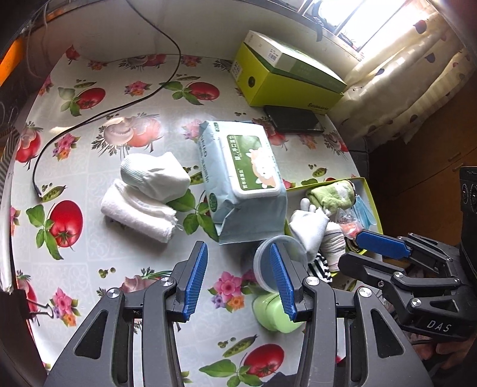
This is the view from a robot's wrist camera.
Reading the image line by line, starting at the top like a page of text, which of the black phone or the pale blue wet-wipe pack comes later?

the pale blue wet-wipe pack

Of the pale blue wet-wipe pack and the black phone, is the pale blue wet-wipe pack the one that isn't nearer the camera?

no

